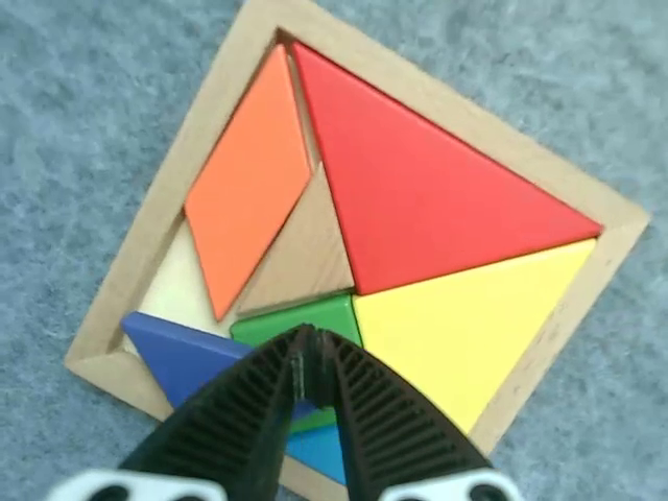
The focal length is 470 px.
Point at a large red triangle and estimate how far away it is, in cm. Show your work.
Position in the image: (428, 208)
Opposite edges: (357, 286), (449, 133)
Apparent size = sqrt((449 - 357)^2 + (286 - 133)^2) = 179 px
Physical size ≈ 4.7 cm
Distance from the camera = focal length * physical size / apparent size = 470 * 4.7 / 179 = 12.3 cm
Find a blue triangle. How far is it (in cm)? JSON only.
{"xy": [184, 357], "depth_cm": 13.0}
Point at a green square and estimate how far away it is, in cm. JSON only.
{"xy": [332, 313], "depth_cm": 12.9}
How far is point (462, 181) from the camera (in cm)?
12.4
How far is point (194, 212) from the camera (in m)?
0.125
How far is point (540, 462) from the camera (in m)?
0.145
